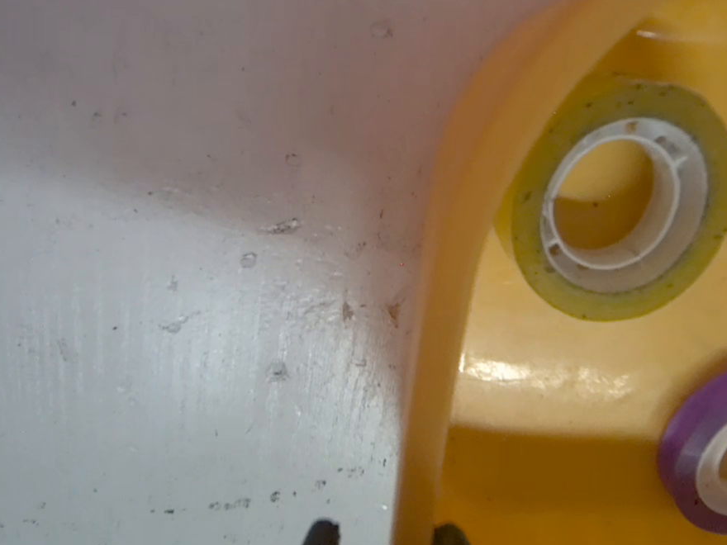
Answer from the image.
[request] How far is the purple tape roll at (x=679, y=449) from me, looking through this camera? In inches, please.
[reply] 6.2 inches
[request] Give me the depth of point (x=306, y=6). In inches, please.
[reply] 4.5 inches
[request] what is distance of point (x=69, y=362) to the camera
In inches, please.
[reply] 5.7 inches
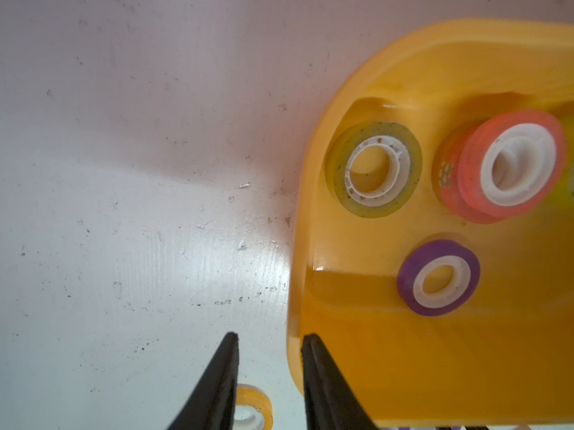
[request] How far is the olive-yellow roll at (x=335, y=174) from me, looking through this camera? In inches, please.
[reply] 5.3 inches
[request] Give me the depth of the red-orange roll at (x=520, y=119). In inches, please.
[reply] 5.2 inches
[request] what is distance of point (x=246, y=362) to the camera
In inches, please.
[reply] 7.5 inches
